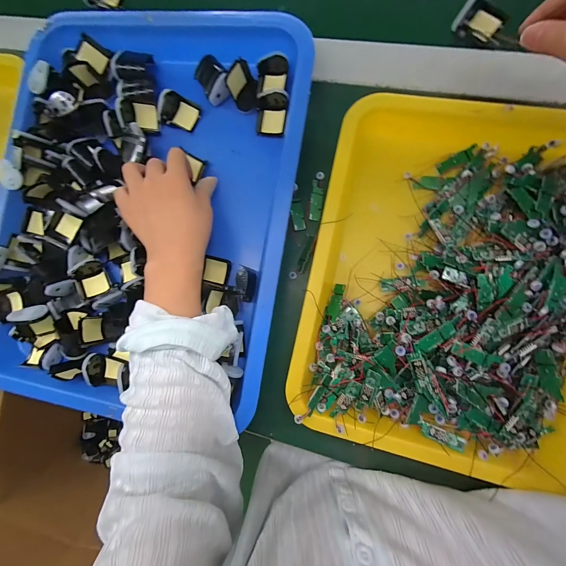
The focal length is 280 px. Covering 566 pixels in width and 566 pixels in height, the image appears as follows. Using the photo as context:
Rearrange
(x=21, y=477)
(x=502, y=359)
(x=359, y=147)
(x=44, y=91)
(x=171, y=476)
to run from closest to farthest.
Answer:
(x=171, y=476) < (x=502, y=359) < (x=359, y=147) < (x=44, y=91) < (x=21, y=477)

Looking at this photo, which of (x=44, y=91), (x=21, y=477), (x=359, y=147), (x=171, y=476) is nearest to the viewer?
(x=171, y=476)

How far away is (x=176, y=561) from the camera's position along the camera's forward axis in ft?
0.589

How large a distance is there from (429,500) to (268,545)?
0.432ft

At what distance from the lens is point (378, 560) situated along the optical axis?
0.189 m

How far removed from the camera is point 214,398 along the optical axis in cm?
24.5

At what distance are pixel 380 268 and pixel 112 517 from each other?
30.1 cm

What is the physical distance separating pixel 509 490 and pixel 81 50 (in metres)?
0.626

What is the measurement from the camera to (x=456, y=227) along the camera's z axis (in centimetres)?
27.4

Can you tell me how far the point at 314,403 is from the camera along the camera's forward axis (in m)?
0.257

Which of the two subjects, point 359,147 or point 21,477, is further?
point 21,477

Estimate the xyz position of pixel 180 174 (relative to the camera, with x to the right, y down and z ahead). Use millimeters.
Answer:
(-99, -104, 265)

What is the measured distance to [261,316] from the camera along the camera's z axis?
0.874ft

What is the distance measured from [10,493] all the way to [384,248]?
46.18 inches

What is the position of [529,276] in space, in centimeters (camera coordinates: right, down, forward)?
(21.8, -0.6, 24.4)

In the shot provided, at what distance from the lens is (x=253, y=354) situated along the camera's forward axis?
10.51 inches

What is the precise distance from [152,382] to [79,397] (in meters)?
0.136

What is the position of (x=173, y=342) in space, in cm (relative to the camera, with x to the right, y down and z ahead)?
(-8.6, 4.7, 21.9)

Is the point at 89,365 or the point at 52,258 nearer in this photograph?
the point at 89,365

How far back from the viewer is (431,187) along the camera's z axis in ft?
0.916

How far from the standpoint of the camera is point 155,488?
0.211 metres

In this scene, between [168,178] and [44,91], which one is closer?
[168,178]

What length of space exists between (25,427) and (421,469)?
1048mm
